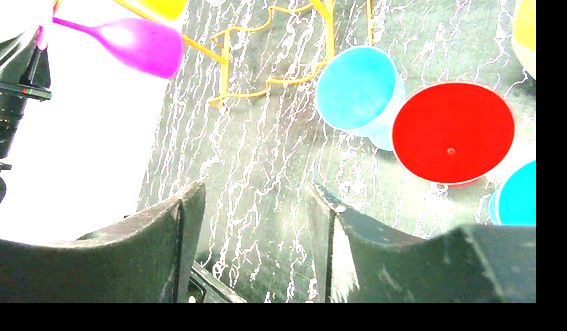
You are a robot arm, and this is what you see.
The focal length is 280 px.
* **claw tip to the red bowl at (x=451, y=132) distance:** 24.8 cm
